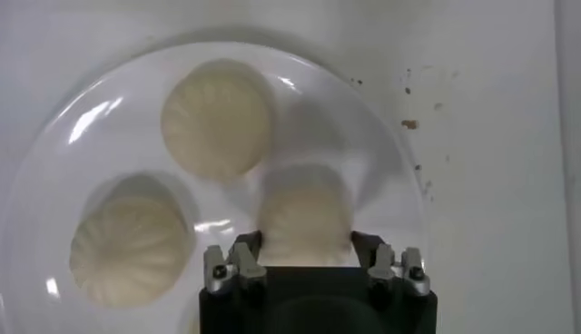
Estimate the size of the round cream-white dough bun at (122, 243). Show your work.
Real size: about 7.6 cm
Opposite edges: (98, 211), (162, 294)
Size in the image = sqrt((162 - 98)^2 + (294 - 211)^2) = 105 px
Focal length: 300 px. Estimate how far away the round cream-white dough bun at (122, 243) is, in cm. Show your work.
Distance from the camera = focal length * real size / size in the image = 300 * 7.6 / 105 = 21.7 cm
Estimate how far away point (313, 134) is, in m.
0.237
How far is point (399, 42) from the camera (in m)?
0.254
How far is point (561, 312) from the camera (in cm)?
27.9
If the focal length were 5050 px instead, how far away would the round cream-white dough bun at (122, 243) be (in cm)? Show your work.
Distance from the camera = focal length * real size / size in the image = 5050 * 7.6 / 105 = 365.5 cm
